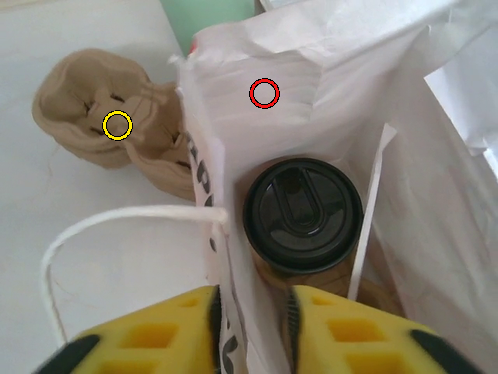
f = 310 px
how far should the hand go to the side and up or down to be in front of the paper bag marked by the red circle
0.005m to the right and 0.049m up
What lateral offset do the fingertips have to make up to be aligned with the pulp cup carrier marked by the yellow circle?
0.133m to the left
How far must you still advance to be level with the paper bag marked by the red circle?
around 0.076m
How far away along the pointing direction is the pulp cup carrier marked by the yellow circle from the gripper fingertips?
around 0.225m
